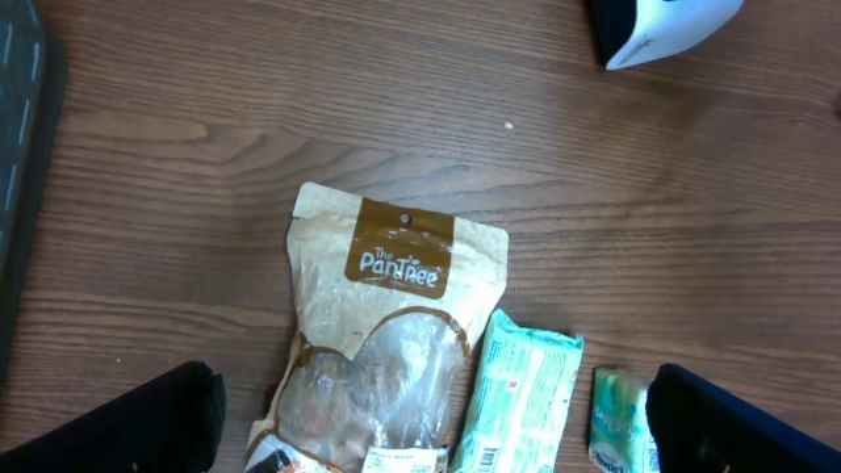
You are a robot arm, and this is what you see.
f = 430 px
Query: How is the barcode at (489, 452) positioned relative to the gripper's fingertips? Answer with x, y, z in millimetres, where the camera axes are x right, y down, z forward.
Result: (49, 120, 208)
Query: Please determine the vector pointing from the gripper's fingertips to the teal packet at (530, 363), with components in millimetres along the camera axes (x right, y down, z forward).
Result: (78, 56, 209)
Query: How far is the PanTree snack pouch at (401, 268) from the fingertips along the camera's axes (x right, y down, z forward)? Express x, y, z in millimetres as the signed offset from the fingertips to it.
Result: (-13, -13, 191)
